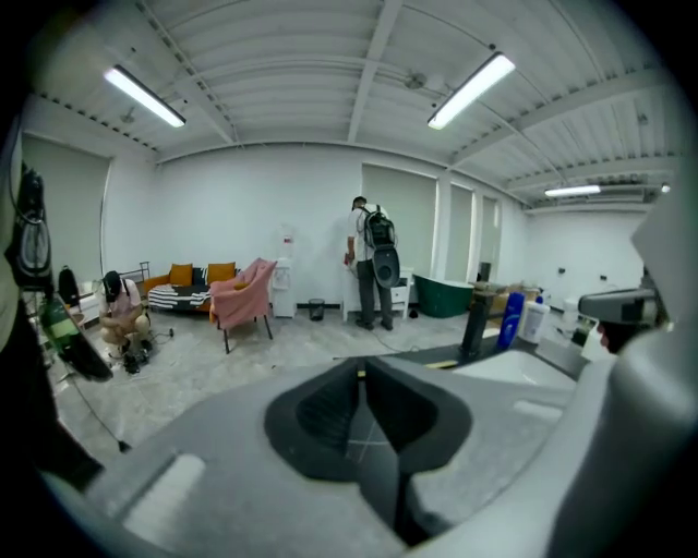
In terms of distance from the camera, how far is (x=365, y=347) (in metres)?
1.649

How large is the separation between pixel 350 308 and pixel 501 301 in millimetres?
2383

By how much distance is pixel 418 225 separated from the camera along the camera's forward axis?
2.804m

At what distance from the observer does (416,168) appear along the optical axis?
100.00 inches

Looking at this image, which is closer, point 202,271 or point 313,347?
point 313,347

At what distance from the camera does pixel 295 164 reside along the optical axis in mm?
2140

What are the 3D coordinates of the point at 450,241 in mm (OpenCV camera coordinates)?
(1867, -710, 2952)

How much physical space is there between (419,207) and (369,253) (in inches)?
64.85

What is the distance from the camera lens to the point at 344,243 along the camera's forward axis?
8.223 feet

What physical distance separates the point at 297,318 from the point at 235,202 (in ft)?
6.609

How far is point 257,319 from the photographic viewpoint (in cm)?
200.3

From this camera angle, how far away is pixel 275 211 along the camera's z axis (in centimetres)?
221.7

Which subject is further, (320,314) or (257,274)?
(320,314)

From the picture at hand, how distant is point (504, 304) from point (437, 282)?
1.186m

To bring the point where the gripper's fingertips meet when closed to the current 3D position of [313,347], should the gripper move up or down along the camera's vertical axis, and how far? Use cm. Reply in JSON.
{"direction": "down", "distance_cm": 66.2}

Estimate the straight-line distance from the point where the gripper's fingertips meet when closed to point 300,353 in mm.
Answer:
1599

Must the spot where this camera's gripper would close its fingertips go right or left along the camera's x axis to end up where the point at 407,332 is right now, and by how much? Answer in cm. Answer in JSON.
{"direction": "right", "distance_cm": 63.9}

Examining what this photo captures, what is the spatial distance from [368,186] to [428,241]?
1463mm

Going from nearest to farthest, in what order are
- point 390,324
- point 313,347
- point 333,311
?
1. point 313,347
2. point 390,324
3. point 333,311

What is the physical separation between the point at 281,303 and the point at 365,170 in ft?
8.042

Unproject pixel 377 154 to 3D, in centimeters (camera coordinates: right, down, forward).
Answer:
(36.2, -206.0, 236.3)

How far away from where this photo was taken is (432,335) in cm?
190.7

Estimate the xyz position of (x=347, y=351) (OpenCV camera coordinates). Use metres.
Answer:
(-0.087, 0.743, 1.560)

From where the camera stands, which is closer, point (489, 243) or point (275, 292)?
point (275, 292)

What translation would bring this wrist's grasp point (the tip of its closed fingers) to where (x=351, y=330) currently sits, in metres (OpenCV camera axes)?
(-0.062, 0.609, 1.866)

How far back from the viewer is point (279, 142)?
6.581 ft

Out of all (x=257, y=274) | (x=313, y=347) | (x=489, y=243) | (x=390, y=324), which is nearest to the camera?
(x=313, y=347)
